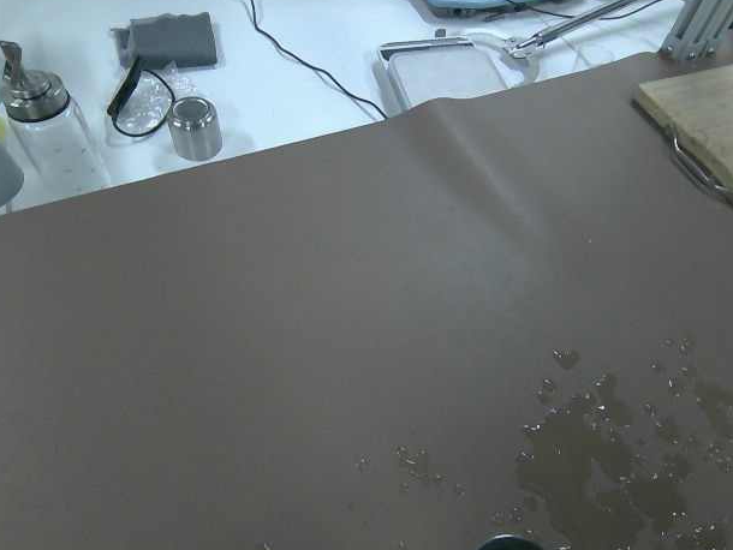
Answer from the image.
(1) Tell me whether the point at (601, 95) is closer to the camera than the point at (460, 202). Write 1 for yes and 0 for no.
Solution: 0
(2) At what distance from the camera does the point at (31, 180) appear in cm? No need to be exact.
Solution: 54 cm
(3) From the point at (397, 401), how far is the point at (460, 202) in cm? No need to be exact.
Solution: 21 cm
(4) How much greater is the camera distance to the point at (398, 111) than to the point at (397, 401) in cm? No need to be exact.
Solution: 33 cm
(5) Compute the depth of the point at (641, 476) in camera coordinates. Measure in cm. No need to be exact.
Solution: 38 cm
(6) What's the z-distance of the point at (726, 178) from the camera in cm? No need to be exact.
Solution: 54 cm
